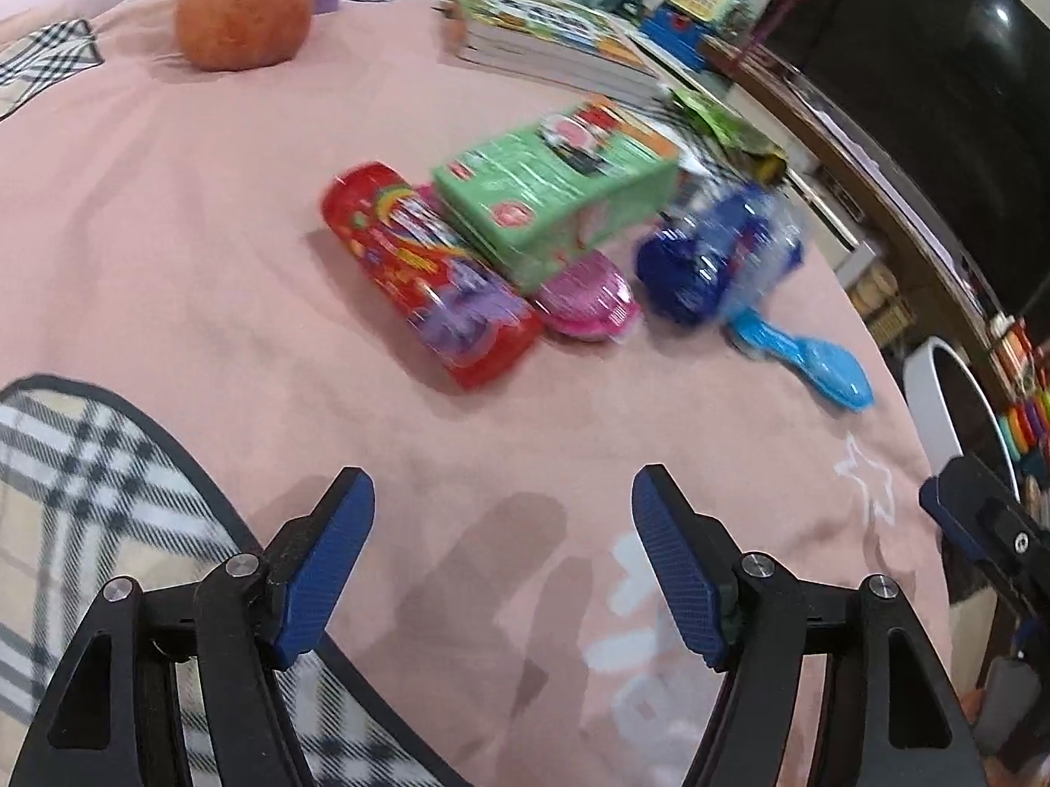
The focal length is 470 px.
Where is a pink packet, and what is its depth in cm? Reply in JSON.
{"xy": [587, 302], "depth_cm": 17.0}
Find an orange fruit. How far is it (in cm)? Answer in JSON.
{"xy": [244, 9], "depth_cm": 18.6}
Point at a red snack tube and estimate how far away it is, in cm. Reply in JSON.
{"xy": [431, 275], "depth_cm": 13.9}
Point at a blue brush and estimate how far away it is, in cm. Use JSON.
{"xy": [811, 359], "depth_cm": 20.0}
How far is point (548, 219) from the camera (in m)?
0.143
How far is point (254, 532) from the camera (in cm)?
10.5
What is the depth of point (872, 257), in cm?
83.9
